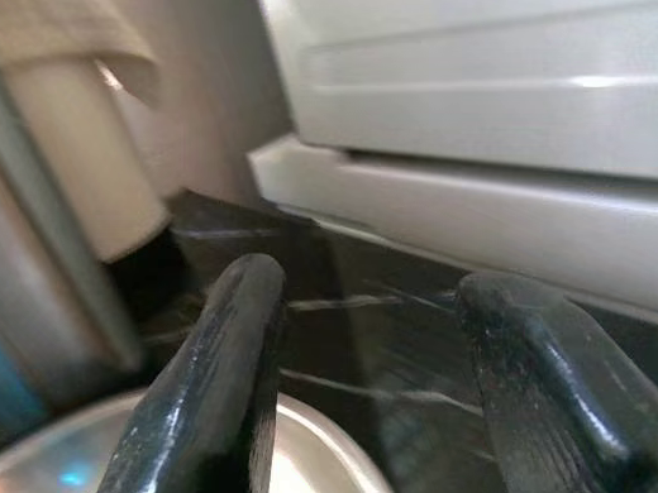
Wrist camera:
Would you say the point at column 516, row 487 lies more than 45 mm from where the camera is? yes
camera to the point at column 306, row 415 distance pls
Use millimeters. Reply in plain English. From where the picture was taken, the point at column 306, row 415 is about 173 mm away.
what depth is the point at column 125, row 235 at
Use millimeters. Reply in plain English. Relative to the camera, the point at column 125, row 235 sits at a depth of 377 mm.
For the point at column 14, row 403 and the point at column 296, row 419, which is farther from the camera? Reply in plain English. Comparing the point at column 14, row 403 with the point at column 296, row 419, the object at greater depth is the point at column 14, row 403.
